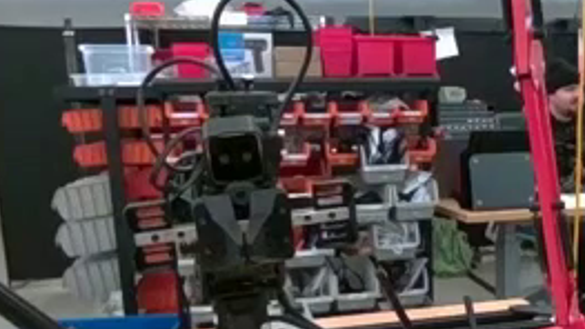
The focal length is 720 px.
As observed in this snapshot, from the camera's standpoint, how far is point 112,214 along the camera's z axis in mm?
2584

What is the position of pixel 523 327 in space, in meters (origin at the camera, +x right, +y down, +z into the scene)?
(0.261, 0.183, 0.770)

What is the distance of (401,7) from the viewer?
16.547ft

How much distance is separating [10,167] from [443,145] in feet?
7.558

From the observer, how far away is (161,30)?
11.970 feet

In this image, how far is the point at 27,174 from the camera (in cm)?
373.7

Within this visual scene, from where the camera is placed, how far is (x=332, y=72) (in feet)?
7.310

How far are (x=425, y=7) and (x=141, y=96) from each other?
310.0cm

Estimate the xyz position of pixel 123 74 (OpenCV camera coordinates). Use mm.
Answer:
(-544, -290, 2621)

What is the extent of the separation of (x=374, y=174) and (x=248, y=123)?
1648mm

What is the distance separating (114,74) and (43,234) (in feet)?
4.738

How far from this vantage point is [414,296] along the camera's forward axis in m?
2.251

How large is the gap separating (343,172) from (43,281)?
2.092m

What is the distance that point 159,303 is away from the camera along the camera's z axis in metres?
2.612

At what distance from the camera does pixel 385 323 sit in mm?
803

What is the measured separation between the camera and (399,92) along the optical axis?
2237 millimetres

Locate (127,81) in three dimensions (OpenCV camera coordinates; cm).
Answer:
(-51.2, -26.0, 253.1)
